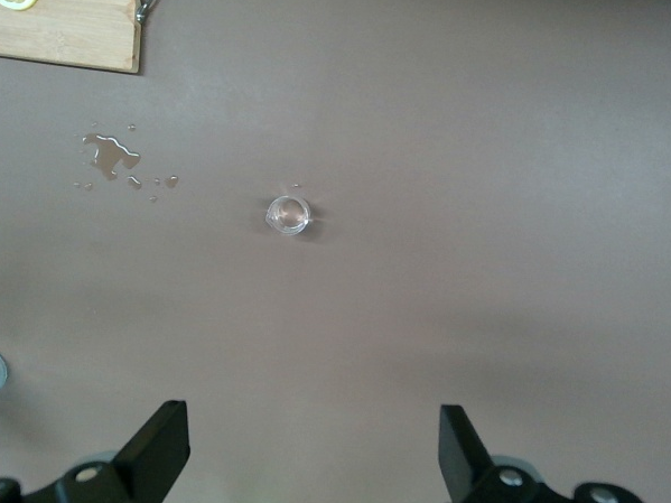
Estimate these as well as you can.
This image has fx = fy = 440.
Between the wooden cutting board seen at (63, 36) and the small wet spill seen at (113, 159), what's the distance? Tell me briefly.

approx 15.6 cm

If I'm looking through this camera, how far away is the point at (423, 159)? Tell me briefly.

56.8 cm or so.

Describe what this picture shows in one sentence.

Two black gripper fingers reach in over a plain grey-beige surface that holds a small clear glass-like object, a little puddle of liquid with scattered droplets, and the corner of a wooden board with a bit of something yellow on it.

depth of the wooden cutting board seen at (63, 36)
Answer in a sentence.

That's 54.6 cm.

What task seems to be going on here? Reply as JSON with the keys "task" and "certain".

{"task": "possibly picking up the small clear object or dealing with the spilled liquid", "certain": false}

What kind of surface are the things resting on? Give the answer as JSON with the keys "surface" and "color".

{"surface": "smooth, flat, plain surface, such as a tabletop or counter", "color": "greyish beige"}

